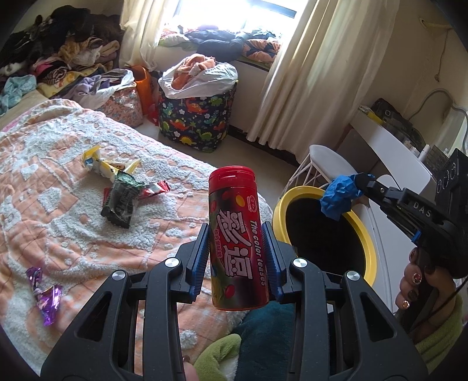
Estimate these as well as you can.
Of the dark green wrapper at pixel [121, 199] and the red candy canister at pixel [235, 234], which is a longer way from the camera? The dark green wrapper.
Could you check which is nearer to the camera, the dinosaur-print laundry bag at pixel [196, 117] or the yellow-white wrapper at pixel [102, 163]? The yellow-white wrapper.
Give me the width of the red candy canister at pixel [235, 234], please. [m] 0.030 meters.
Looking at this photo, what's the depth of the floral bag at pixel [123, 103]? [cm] 100.6 centimeters.
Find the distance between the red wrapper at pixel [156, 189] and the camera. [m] 0.262 meters.
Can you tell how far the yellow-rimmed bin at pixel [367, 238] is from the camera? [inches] 13.1 inches.
